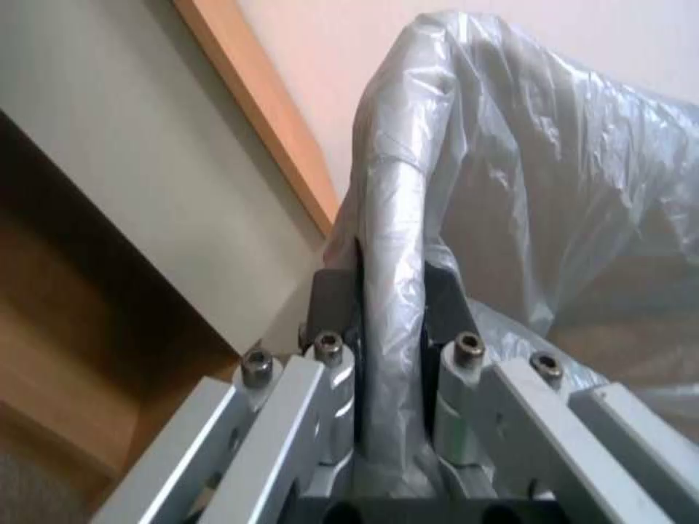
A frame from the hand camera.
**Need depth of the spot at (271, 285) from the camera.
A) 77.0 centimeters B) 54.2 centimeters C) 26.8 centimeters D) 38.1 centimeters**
D

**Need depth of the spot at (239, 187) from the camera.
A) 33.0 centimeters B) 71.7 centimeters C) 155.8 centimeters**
A

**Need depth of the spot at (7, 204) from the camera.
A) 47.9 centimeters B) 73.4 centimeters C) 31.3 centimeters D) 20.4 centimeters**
A

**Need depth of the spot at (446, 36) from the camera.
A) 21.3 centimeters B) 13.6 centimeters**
B

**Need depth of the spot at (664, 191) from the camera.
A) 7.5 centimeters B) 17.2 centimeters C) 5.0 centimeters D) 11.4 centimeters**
B

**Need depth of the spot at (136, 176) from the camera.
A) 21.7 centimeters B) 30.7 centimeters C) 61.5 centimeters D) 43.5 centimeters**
B

